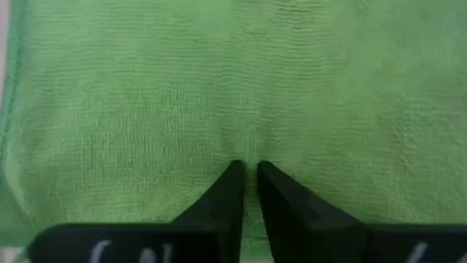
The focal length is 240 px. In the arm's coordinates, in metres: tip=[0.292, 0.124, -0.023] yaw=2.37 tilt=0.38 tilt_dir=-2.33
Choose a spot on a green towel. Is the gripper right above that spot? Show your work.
Green towel: pixel (163, 88)
Going straight down, the gripper lands at: (257, 172)
Error right in the picture ≈ -0.042 m
Error up in the picture ≈ 0.037 m
Picture right, in the arm's axes = (cos(yaw), sin(yaw)) = (cos(2.37), sin(2.37)) = (-0.717, 0.697)
Picture up, in the arm's axes = (-sin(yaw), cos(yaw)) = (-0.697, -0.717)
Move = error right · picture right + error up · picture up = -0.042 · (-0.717, 0.697) + 0.037 · (-0.697, -0.717) = (0.004, -0.056) m
Goal = tip + move = (0.292, 0.124) + (0.004, -0.056) = (0.296, 0.068) m
Distance to move = √(0.004² + (-0.056)²) = 0.056 m
Lined up (within 0.02 m)? 0.056 ≥ 0.02, so no
